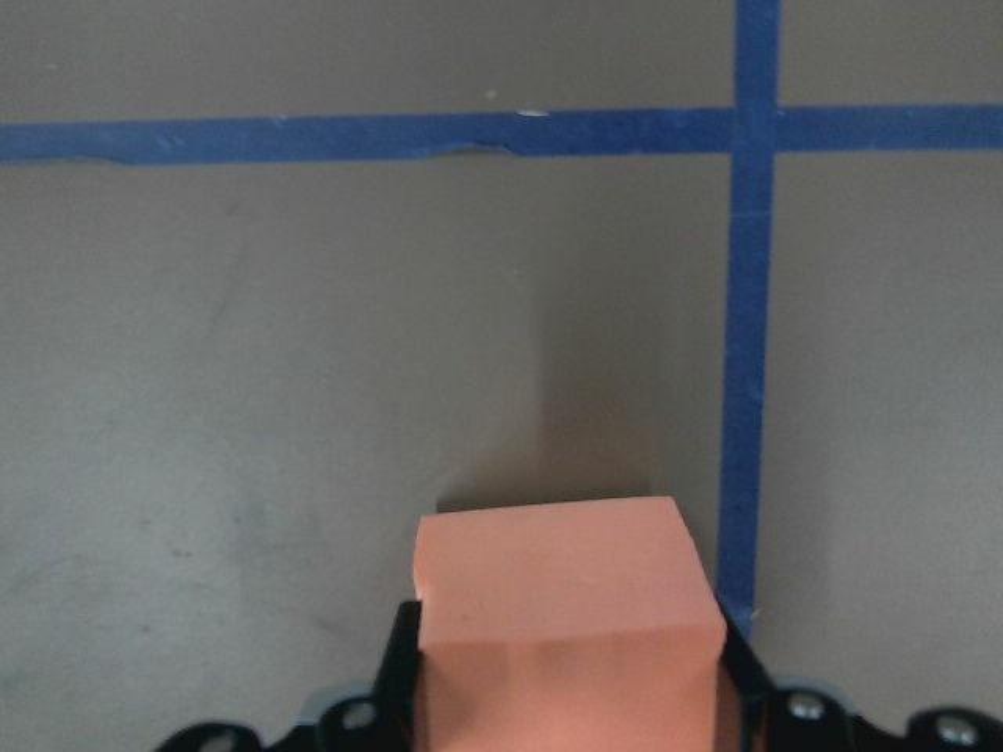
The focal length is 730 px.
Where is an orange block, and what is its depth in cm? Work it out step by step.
Position in the image: (572, 635)
Edge pixels: (422, 625), (723, 625)
Span in the image = 723 - 422 = 301 px
True span ≈ 5.5 cm
Distance = focal length * true span / span in the image = 730 * 5.5 / 301 = 13.3 cm
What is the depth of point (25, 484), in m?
0.187
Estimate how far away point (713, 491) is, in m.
0.185
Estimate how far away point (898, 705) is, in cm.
19.8
